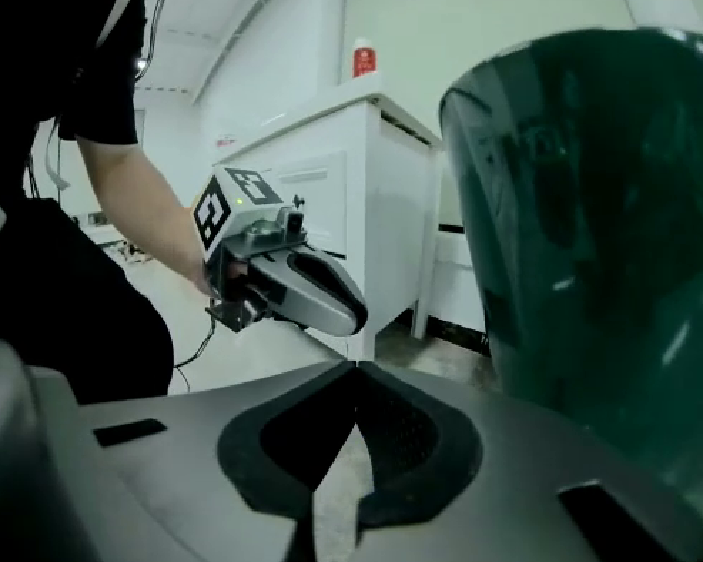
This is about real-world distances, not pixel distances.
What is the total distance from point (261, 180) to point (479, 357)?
928 mm

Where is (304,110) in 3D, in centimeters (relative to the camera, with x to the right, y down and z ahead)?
(-11.9, -41.3, 42.7)

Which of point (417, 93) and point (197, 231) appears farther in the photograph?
point (417, 93)

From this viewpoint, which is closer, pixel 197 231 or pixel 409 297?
pixel 197 231

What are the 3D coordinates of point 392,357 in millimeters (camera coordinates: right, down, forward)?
(160, 301, 822)

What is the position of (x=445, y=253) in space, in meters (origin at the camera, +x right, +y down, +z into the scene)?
(0.370, -0.105, 0.796)

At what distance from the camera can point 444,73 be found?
0.666 meters

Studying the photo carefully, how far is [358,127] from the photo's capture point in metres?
0.360

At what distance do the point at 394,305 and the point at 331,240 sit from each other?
32.4cm

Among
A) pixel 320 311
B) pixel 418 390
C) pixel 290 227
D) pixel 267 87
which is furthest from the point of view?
pixel 267 87

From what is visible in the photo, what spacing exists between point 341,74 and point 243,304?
1.541 m

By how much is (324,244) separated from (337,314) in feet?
1.245

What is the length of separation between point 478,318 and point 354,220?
0.656 metres

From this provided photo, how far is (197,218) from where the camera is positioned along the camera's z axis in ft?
0.593

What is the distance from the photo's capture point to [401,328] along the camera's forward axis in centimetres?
100.1

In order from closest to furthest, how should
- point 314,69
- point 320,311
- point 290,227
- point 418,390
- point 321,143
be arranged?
point 418,390 → point 320,311 → point 290,227 → point 321,143 → point 314,69

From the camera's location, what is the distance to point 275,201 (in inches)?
8.16

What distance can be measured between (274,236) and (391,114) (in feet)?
1.403

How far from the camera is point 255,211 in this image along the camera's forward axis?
17.6cm

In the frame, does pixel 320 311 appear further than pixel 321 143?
No

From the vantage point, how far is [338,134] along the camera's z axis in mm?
395

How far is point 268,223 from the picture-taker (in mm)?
198

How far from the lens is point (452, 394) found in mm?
75
